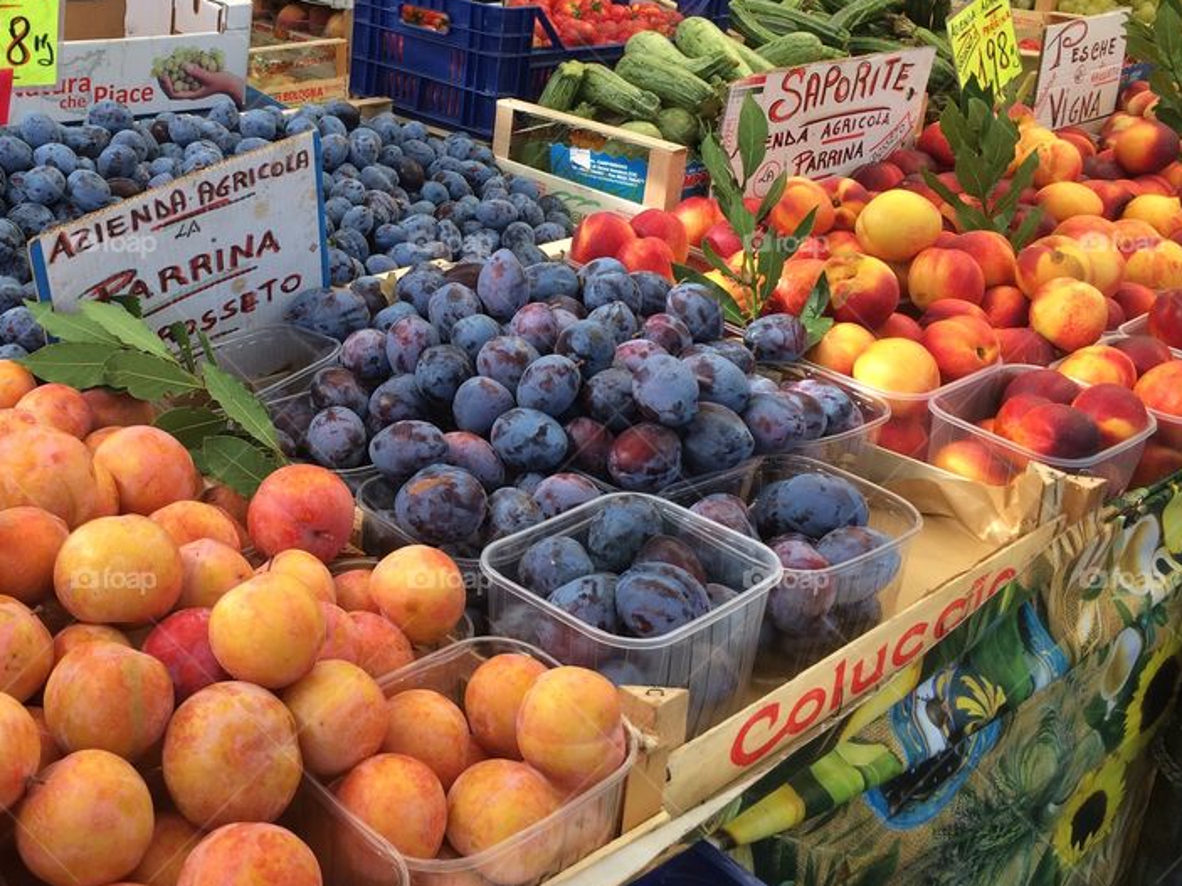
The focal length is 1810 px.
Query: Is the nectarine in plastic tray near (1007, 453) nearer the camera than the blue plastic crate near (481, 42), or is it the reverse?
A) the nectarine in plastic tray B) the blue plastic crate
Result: A) the nectarine in plastic tray
